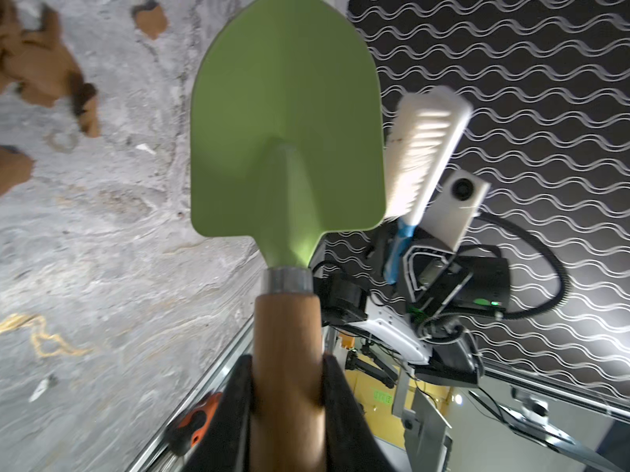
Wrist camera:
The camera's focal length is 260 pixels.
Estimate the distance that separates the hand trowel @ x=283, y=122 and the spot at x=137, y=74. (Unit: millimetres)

My estimate is 131 mm.

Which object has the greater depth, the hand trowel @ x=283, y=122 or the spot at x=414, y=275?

The spot at x=414, y=275, I'd say.

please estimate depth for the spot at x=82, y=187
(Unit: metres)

Around 0.140 m.

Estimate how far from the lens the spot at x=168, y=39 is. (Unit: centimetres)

Roughly 17.3 cm.

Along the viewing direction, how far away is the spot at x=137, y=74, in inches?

The camera is 6.2 in from the spot at x=137, y=74.

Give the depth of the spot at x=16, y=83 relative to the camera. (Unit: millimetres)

The spot at x=16, y=83 sits about 104 mm away.

